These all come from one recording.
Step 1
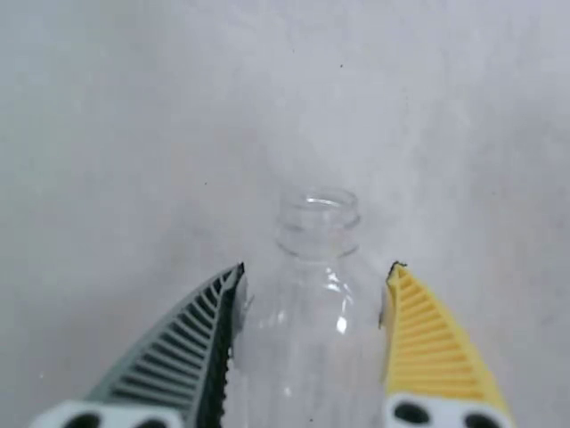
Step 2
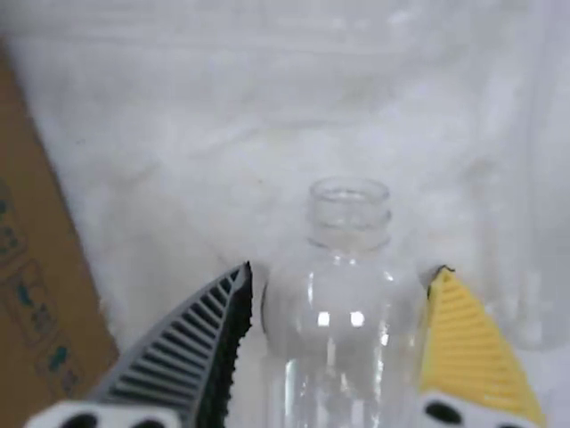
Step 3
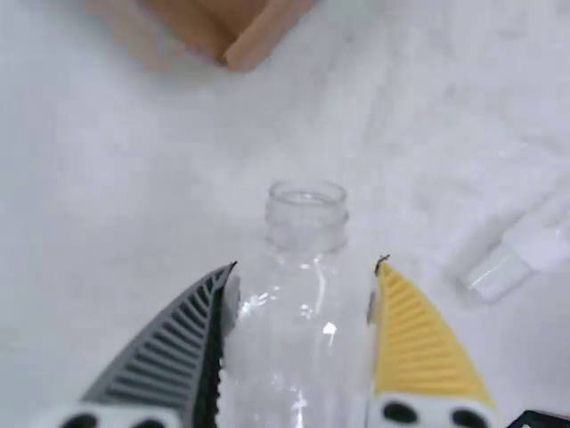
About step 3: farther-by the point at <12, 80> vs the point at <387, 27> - 1.5in
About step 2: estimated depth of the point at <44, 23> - 4.6in
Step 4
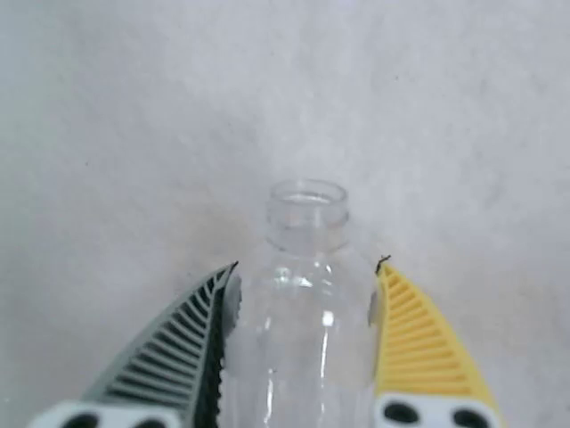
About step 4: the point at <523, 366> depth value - 5.6in
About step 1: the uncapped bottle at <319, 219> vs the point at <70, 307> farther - the point at <70, 307>
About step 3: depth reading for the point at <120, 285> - 8.5in
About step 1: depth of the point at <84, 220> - 6.8in
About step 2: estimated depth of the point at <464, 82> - 4.4in
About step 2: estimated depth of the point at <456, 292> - 4.4in
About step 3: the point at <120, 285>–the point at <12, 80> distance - 4.4in
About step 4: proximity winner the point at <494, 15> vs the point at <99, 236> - the point at <494, 15>
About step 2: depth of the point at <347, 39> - 4.3in
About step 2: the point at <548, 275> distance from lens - 5.0in
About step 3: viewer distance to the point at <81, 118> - 7.6in
